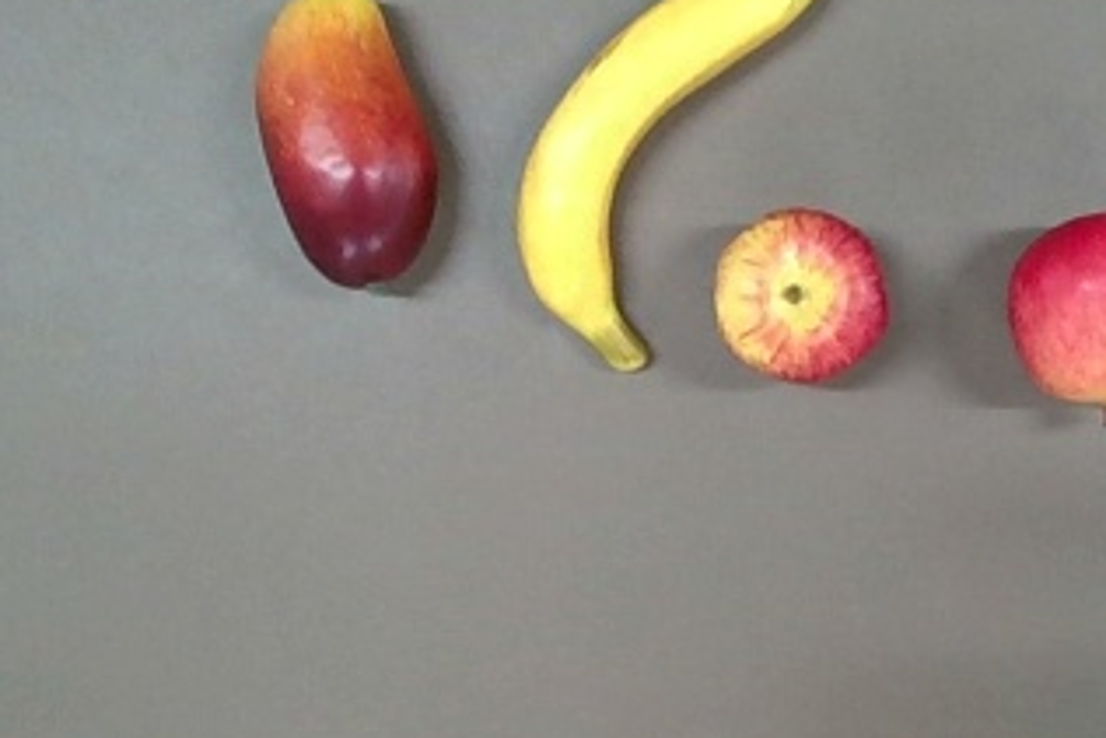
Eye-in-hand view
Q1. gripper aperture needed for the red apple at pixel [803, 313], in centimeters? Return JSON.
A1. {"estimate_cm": 6.7}

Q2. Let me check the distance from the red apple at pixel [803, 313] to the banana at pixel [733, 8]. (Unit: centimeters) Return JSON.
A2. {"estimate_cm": 12.9}

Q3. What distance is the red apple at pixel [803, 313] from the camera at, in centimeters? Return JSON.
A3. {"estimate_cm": 53.7}

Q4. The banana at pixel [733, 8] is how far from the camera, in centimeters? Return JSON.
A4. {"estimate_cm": 54.9}

